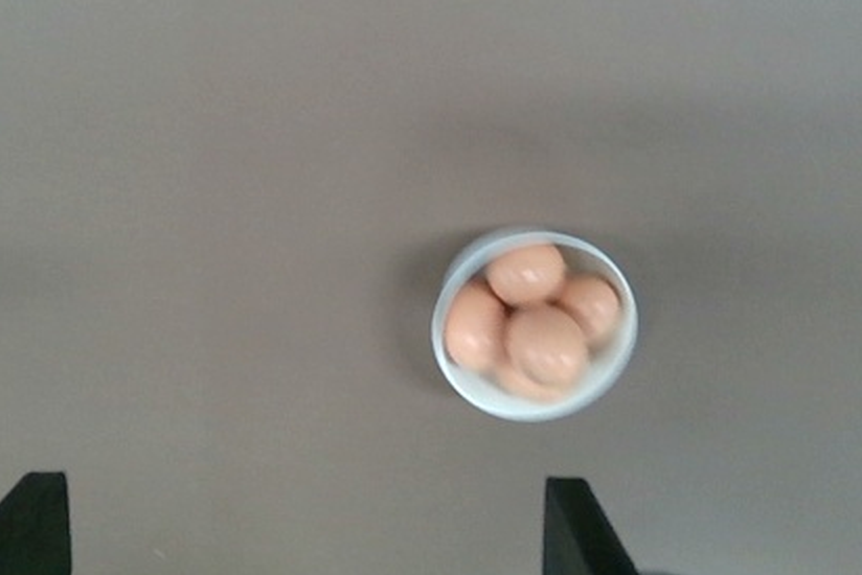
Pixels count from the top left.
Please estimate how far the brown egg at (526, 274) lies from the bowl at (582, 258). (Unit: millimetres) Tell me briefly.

The 3D distance between the brown egg at (526, 274) and the bowl at (582, 258) comes to 51 mm.

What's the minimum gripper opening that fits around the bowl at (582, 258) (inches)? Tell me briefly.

The width of the bowl at (582, 258) is 4.7 in.

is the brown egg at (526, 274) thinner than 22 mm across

no

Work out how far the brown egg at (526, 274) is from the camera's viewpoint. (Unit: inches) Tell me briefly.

The distance between the lens and the brown egg at (526, 274) is 18.0 in.

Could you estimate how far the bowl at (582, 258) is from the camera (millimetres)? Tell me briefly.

From the viewpoint of this photo, the bowl at (582, 258) is 489 mm away.

